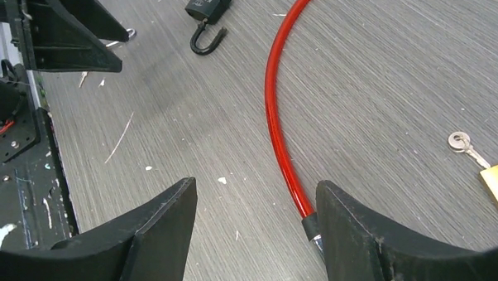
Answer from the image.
the key @ (458, 139) sideways correction: right: 19cm
forward gap from the jaw tips along the gripper's axis to the key @ (458, 139): 12cm
